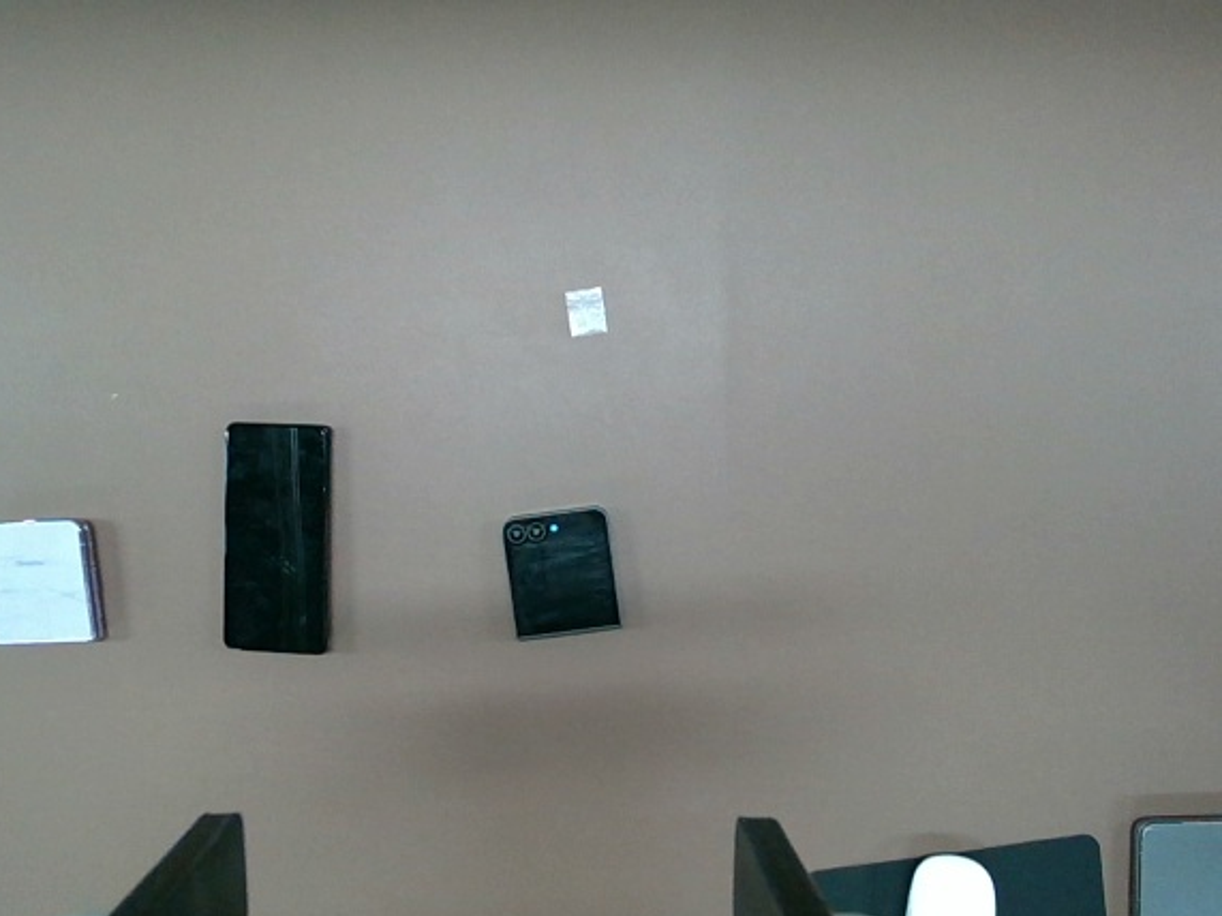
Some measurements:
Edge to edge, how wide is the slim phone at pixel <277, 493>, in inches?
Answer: About 2.8 in
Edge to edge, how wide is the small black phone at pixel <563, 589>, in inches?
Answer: About 2.7 in
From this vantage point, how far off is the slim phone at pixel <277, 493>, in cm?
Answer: About 55.6 cm
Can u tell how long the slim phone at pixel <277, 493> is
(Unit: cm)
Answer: About 15.5 cm
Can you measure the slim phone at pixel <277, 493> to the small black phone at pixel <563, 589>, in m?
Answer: About 0.203 m
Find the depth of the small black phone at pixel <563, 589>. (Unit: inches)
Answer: About 22.1 in
